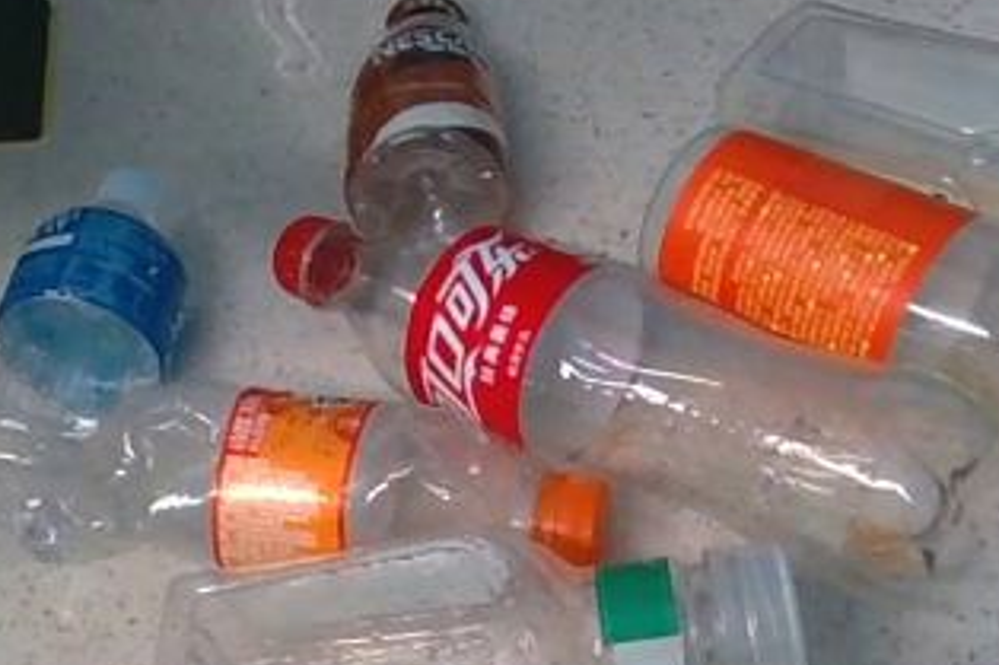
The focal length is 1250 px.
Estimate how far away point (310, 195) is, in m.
0.517
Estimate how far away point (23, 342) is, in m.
0.427
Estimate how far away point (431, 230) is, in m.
0.431
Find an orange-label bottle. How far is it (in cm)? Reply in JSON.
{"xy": [787, 237], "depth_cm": 34.5}
